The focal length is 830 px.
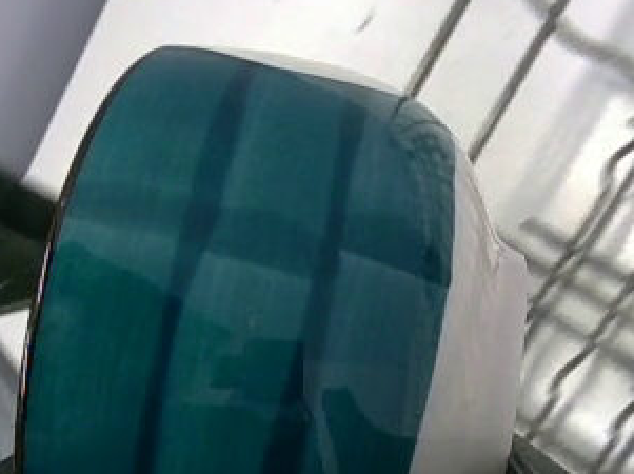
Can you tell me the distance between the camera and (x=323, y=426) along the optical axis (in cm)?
9.8

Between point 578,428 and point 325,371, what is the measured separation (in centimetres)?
26.0

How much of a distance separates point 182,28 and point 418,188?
1.503 ft

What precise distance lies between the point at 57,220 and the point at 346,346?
0.04m

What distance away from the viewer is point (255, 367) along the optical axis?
98 millimetres

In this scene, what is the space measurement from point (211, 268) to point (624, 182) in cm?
28.0

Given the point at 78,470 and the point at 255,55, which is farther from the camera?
the point at 255,55

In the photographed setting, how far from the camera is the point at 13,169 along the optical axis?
64.6 cm

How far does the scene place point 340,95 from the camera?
121 millimetres

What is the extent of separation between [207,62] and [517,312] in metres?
0.06

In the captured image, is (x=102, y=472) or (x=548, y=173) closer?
(x=102, y=472)

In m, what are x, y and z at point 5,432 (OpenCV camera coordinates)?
(-0.218, 0.136, 0.564)

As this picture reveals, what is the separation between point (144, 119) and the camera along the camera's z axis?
113mm

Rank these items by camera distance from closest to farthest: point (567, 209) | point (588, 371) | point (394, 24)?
1. point (588, 371)
2. point (567, 209)
3. point (394, 24)

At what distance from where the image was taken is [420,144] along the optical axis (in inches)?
4.58

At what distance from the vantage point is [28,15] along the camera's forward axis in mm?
600

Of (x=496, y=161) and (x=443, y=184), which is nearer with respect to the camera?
(x=443, y=184)

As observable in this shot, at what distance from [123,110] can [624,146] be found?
27.8 cm

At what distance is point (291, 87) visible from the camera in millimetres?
120

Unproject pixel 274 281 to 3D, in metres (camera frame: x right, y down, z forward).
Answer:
(-0.005, 0.005, 0.100)

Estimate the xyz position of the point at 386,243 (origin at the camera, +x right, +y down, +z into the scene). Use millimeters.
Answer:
(9, 1, 104)

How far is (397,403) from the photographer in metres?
0.10

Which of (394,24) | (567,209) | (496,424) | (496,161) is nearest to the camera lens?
(496,424)
